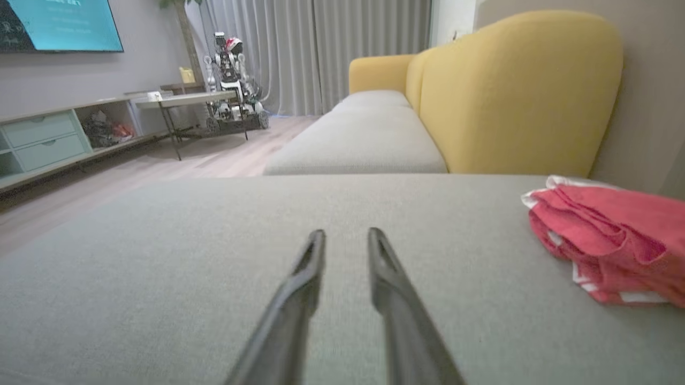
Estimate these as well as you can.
From where the camera is, is the table @ column 181, row 101 the more distant one compared to the spot at column 403, row 41? Answer yes or no.
No.
Check whether the distance from the camera to the low cabinet @ column 48, row 139 exceeds 0.9 meters. Answer yes or no.
Yes.
What's the range from the camera to the spot at column 425, row 268? A rough figure will do. Tell me briefly.
Looks like 0.3 meters.
Find the distance between the spot at column 155, row 115 and the camera. A rough figure will do. Tell me briefly.
Maybe 2.6 meters.
If you measured straight from the spot at column 484, row 132 to the low cabinet @ column 48, row 139 with a ruler, what would you get? A rough figure will do. Tell me briefly.
Straight line: 2.6 meters.
Are the camera and the spot at column 484, row 132 more than 0.29 meters apart? Answer yes or no.
Yes.
How far are the table @ column 181, row 101 and the spot at column 360, row 304 from each other? A rough figure will do. Tell me briefly.
Best guess: 2.4 meters.
